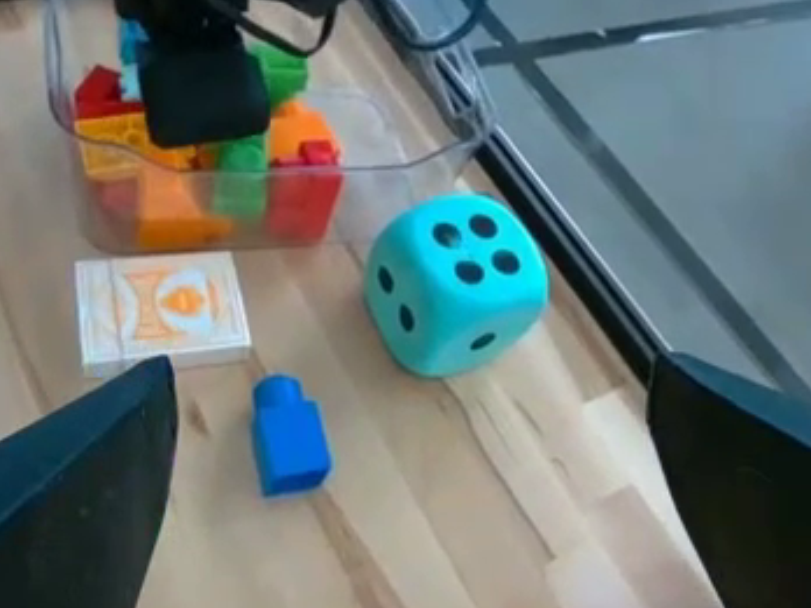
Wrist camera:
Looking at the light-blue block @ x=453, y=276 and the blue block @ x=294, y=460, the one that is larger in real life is the light-blue block.
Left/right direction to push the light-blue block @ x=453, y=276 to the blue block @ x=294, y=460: left.
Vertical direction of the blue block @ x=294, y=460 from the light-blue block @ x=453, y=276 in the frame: down
